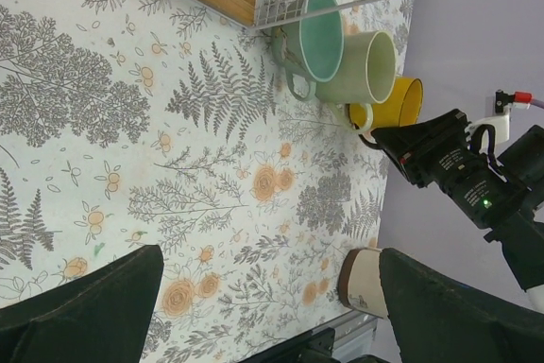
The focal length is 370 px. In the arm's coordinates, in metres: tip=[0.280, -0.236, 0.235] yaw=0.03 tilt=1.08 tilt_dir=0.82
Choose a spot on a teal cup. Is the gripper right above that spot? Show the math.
Teal cup: pixel (313, 37)
Spot straight below the gripper: (47, 199)
Gap right in the picture ≈ 0.292 m
Gap up in the picture ≈ 0.164 m
Picture right, in the arm's axes = (cos(yaw), sin(yaw)) = (cos(0.03), sin(0.03)) = (1.000, 0.030)
Picture up, in the arm's axes = (-sin(yaw), cos(yaw)) = (-0.030, 1.000)
Move = gap right × picture right + gap up × picture up = 0.292 × (1.000, 0.030) + 0.164 × (-0.030, 1.000) = (0.287, 0.173) m
New position = tip + move = (0.280, -0.236) + (0.287, 0.173) = (0.567, -0.063) m
Length of the move = √(0.287² + 0.173²) = 0.335 m
Lined up (within 0.02 m)? 0.335 ≥ 0.02, so no
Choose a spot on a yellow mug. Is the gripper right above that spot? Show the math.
Yellow mug: pixel (399, 112)
Spot straight below the gripper: (47, 199)
Gap right in the picture ≈ 0.424 m
Gap up in the picture ≈ 0.082 m
Picture right, in the arm's axes = (cos(yaw), sin(yaw)) = (cos(0.03), sin(0.03)) = (1.000, 0.030)
Picture up, in the arm's axes = (-sin(yaw), cos(yaw)) = (-0.030, 1.000)
Move = gap right × picture right + gap up × picture up = 0.424 × (1.000, 0.030) + 0.082 × (-0.030, 1.000) = (0.422, 0.095) m
New position = tip + move = (0.280, -0.236) + (0.422, 0.095) = (0.702, -0.141) m
Length of the move = √(0.422² + 0.095²) = 0.433 m
Lined up (within 0.02 m)? 0.433 ≥ 0.02, so no
